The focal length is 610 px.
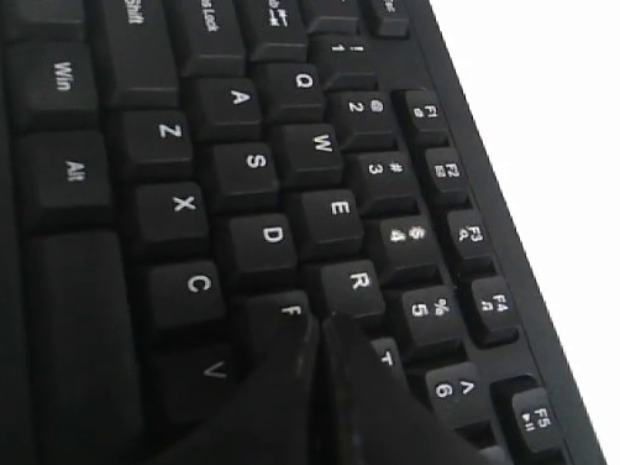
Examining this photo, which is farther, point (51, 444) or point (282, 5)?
point (282, 5)

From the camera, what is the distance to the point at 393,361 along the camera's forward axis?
13.7cm

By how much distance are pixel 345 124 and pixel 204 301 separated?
0.061 m

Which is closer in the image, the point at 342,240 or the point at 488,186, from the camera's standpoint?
the point at 342,240

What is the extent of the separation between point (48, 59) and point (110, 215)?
40 mm

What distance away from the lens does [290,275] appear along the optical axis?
138mm

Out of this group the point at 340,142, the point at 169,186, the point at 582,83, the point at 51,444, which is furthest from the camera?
the point at 582,83

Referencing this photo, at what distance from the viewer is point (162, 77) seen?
0.145 metres

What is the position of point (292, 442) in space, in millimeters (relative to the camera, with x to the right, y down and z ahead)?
(-2, 24, 71)

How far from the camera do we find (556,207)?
0.208m

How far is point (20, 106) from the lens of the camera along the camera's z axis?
0.132 meters

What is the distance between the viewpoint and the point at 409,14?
0.616 feet

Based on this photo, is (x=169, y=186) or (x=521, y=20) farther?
(x=521, y=20)

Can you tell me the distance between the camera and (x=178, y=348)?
0.406 feet

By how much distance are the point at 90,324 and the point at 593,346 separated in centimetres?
15.0

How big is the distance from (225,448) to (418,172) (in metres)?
0.110

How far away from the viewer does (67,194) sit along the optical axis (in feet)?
0.415

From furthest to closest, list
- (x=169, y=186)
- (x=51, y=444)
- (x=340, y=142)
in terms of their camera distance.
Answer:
1. (x=340, y=142)
2. (x=169, y=186)
3. (x=51, y=444)

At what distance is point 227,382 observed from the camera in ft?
0.403

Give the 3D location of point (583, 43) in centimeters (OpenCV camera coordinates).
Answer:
(11.1, -7.7, 24.8)

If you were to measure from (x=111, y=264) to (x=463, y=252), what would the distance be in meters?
0.085

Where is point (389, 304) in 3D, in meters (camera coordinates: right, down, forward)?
(0.019, 0.017, 0.145)
